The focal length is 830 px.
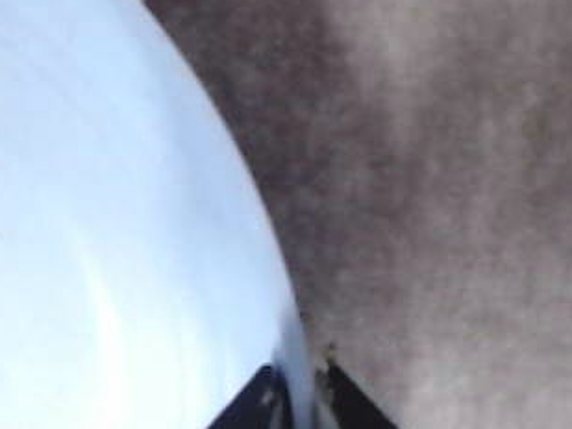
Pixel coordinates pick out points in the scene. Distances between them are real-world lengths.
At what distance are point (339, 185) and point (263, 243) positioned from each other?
1.6cm

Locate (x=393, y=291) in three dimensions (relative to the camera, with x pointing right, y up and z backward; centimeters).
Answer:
(1.8, -1.3, -13.7)

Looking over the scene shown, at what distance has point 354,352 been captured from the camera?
0.141 m

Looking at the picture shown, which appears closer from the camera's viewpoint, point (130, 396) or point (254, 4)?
point (254, 4)

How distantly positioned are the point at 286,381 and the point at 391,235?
3.0 centimetres

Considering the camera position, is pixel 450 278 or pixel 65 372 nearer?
pixel 450 278

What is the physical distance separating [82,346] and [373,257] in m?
0.057

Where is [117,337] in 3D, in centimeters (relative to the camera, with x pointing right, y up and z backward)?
(-3.1, -2.2, -15.1)

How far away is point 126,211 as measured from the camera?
0.476 feet

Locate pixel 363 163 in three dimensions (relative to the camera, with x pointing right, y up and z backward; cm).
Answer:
(1.2, 0.8, -13.3)

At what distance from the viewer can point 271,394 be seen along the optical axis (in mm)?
116

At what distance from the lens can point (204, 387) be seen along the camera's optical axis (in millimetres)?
148

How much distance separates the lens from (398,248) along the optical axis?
5.32 inches

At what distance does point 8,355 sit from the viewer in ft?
0.519

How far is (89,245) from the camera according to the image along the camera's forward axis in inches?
5.85

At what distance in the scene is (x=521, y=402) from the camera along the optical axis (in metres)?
0.136

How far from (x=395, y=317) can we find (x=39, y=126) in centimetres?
6.9

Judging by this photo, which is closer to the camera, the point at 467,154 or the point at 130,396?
the point at 467,154

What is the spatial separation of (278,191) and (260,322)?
0.022m

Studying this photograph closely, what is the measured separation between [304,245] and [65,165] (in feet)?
0.145

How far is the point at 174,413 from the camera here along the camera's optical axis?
151 millimetres
